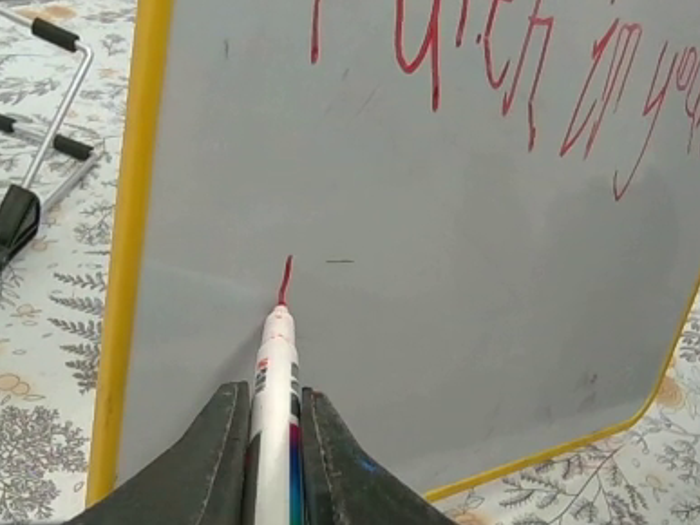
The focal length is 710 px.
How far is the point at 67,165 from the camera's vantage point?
18.68 inches

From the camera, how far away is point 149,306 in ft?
0.555

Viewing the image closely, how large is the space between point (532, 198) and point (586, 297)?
0.081 m

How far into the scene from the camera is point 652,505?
1.295 feet

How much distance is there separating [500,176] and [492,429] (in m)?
0.125

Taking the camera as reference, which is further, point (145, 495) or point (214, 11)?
point (214, 11)

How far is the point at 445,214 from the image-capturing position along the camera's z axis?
0.238 meters

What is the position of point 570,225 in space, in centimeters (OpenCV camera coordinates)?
(8.8, -1.4, 29.5)

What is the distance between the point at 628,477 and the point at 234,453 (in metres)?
0.365

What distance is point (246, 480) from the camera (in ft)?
0.360

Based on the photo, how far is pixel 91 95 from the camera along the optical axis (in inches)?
22.30

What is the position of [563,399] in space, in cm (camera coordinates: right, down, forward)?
(10.4, 6.7, 35.4)

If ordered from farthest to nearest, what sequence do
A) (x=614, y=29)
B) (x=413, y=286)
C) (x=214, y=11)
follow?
(x=614, y=29) → (x=413, y=286) → (x=214, y=11)

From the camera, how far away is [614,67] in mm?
277

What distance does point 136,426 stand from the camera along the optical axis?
0.178 metres

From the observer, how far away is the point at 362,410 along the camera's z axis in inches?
9.61

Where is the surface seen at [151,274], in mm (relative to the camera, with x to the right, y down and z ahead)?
(-48, 3, 167)

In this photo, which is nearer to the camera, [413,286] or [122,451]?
[122,451]

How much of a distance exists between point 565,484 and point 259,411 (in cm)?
30.2

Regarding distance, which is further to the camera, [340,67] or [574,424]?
[574,424]

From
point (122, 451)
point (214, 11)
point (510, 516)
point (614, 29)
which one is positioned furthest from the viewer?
point (510, 516)

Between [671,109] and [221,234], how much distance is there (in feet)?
0.740

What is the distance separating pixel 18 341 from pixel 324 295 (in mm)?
204
